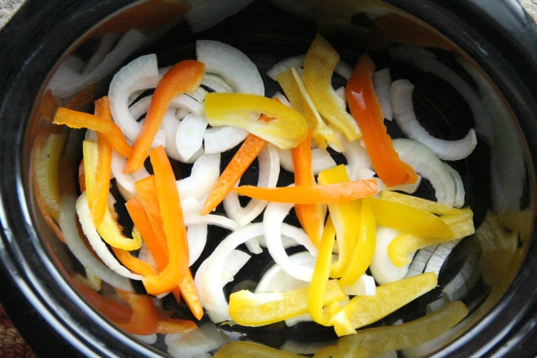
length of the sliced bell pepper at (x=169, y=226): 8.0 centimeters.
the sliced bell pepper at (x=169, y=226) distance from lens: 43.2 centimeters.
